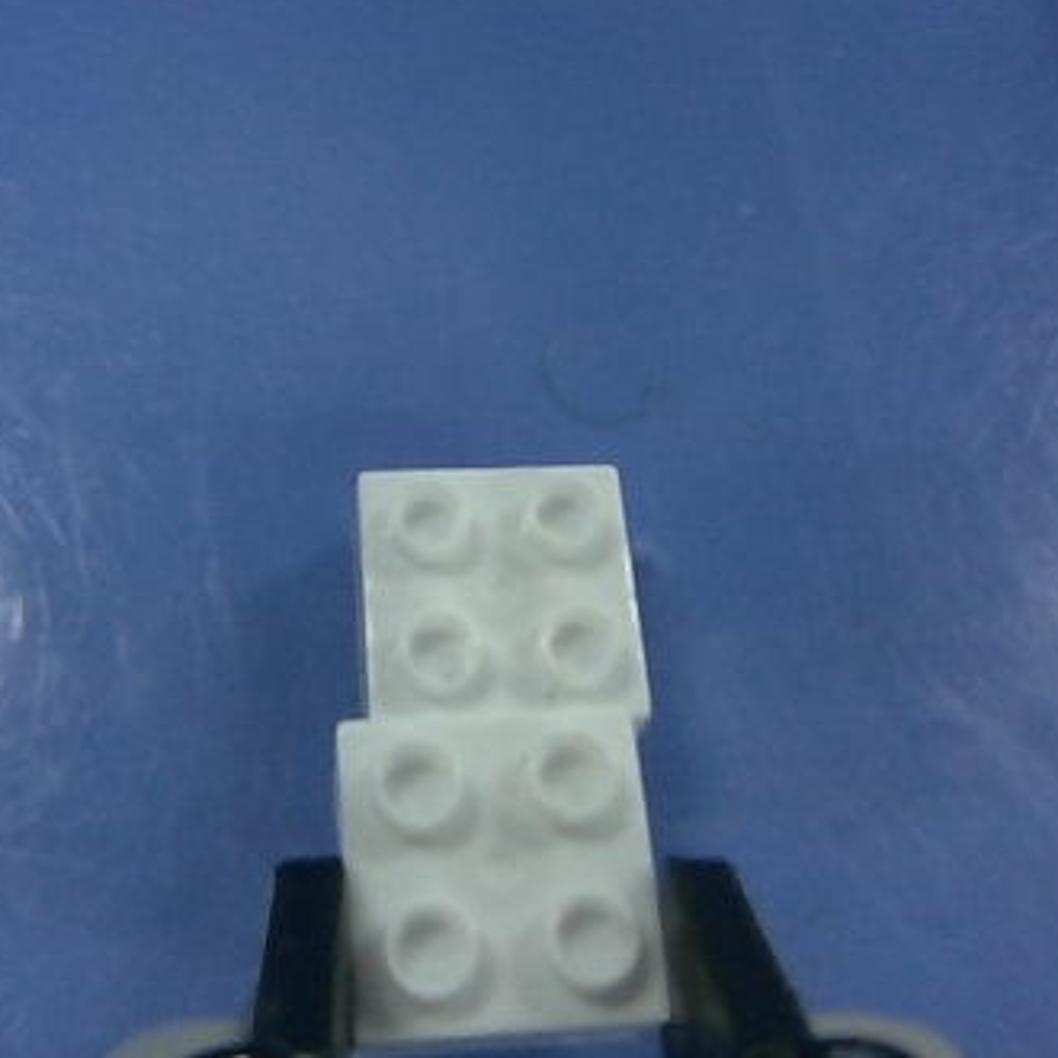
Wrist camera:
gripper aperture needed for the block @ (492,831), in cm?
3.1cm.

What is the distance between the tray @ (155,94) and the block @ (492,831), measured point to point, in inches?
5.2in.

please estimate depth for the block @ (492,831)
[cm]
15.3cm.

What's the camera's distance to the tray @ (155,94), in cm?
23.3cm.

